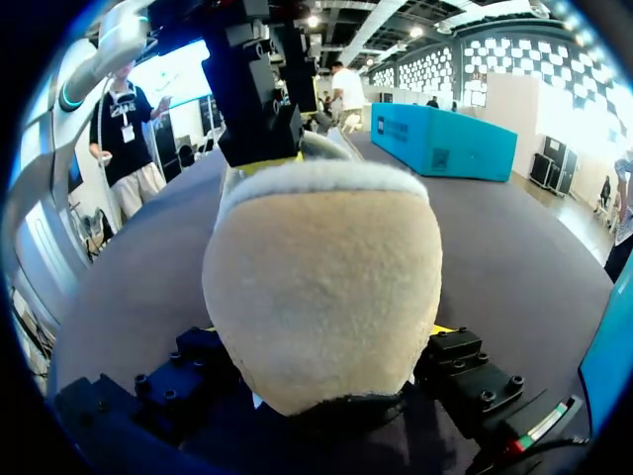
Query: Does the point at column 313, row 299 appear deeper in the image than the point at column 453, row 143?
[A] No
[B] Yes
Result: [A]
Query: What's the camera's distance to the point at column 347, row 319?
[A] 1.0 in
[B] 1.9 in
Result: [B]
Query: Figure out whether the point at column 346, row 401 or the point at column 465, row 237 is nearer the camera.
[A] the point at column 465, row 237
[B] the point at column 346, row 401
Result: [B]
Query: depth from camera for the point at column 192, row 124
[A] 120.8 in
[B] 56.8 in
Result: [A]
